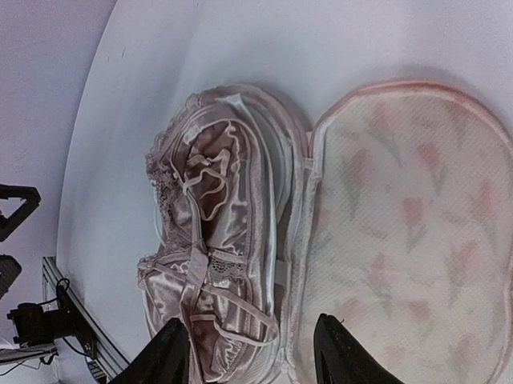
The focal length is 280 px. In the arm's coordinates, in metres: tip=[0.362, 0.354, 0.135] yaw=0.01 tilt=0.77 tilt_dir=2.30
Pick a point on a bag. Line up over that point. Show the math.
Bag: at (373, 223)
Going straight down, the gripper lands at: (344, 268)
Gap right in the image: about 0.024 m
Gap up in the image: about 0.037 m
Image right, in the arm's axes = (cos(yaw), sin(yaw)) = (cos(0.01), sin(0.01)) = (1.000, 0.010)
Image up, in the arm's axes = (-sin(yaw), cos(yaw)) = (-0.010, 1.000)
Move = gap right * image right + gap up * image up = 0.024 * (1.000, 0.010) + 0.037 * (-0.010, 1.000) = (0.024, 0.037) m
Target = tip + move = (0.362, 0.354) + (0.024, 0.037) = (0.386, 0.391) m
Length of the move = sqrt(0.024^2 + 0.037^2) = 0.044 m
Already lined up (within 0.02 m)? 0.044 >= 0.02, so no
